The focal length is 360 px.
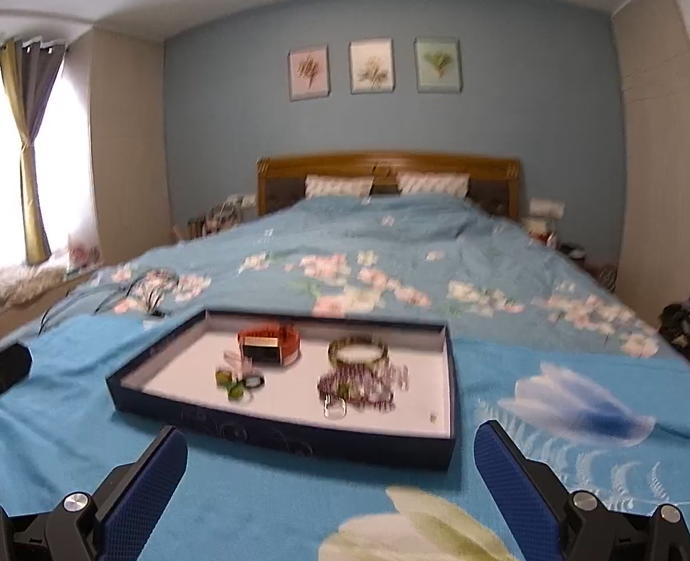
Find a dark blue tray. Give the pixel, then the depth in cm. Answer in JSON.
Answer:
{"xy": [268, 439], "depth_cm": 23.0}

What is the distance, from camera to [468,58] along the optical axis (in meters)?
1.975

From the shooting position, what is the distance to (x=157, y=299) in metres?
0.879

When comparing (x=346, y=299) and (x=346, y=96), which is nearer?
(x=346, y=299)

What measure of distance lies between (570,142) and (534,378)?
2376 millimetres

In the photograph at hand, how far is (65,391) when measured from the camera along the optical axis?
0.283 m

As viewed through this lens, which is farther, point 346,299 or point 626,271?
point 626,271

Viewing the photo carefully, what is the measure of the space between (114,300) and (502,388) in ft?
3.180

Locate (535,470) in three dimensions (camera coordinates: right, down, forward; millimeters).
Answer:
(49, 46, 71)

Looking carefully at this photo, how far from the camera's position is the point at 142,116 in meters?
2.371

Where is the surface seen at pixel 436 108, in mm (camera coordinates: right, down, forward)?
(616, -1167, 2137)

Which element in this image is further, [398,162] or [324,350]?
[398,162]

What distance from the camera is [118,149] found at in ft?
7.199

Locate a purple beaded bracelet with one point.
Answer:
(364,385)

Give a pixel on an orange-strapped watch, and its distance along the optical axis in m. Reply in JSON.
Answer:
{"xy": [268, 346], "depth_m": 0.345}

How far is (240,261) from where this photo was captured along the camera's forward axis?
3.564 feet

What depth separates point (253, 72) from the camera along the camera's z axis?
7.704 feet

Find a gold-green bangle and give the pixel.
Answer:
(358,349)

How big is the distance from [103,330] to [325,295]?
0.407 meters

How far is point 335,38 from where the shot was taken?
214.1 centimetres

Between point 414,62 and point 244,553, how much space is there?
259.5 centimetres
